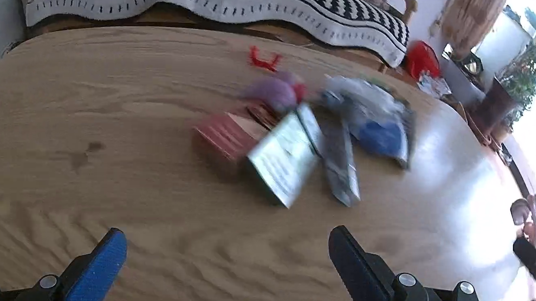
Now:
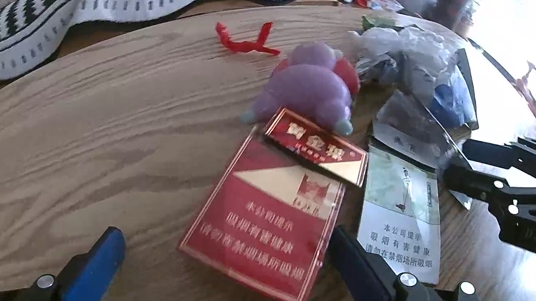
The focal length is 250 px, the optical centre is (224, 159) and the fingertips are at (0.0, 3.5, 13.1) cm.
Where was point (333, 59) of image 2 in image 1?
[295, 82]
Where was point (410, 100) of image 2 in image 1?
[345, 124]
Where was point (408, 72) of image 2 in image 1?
[350, 107]
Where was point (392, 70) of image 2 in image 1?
[336, 101]
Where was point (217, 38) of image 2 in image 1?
[249, 54]
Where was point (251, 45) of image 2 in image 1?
[267, 65]
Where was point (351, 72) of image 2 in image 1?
[303, 91]
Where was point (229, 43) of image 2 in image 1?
[254, 59]
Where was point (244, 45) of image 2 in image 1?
[263, 63]
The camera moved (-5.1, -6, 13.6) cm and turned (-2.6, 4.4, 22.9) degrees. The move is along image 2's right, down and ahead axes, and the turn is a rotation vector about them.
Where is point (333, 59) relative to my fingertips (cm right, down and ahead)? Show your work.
Same point in image 1: (295, 82)
Lens distortion: too large to triangulate
Estimated depth ≈ 14.1 cm
Right of the camera ≈ 7.0 cm
Down from the camera ≈ -6.4 cm
From the fingertips = (right, down, depth) - fingertips = (7.0, -6.4, 14.1) - (0.0, 3.5, 13.1) = (7.0, -9.9, 1.0) cm
Would closing now pinch that exact spot? no
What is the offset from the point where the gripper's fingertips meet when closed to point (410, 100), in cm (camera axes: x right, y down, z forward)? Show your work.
Same point in image 1: (345, 124)
Lens distortion: too large to triangulate
Estimated depth ≈ 15.1 cm
Right of the camera ≈ 14.5 cm
Down from the camera ≈ -4.6 cm
From the fingertips = (right, down, depth) - fingertips = (14.5, -4.6, 15.1) - (0.0, 3.5, 13.1) = (14.5, -8.1, 2.0) cm
Would closing now pinch that exact spot? no
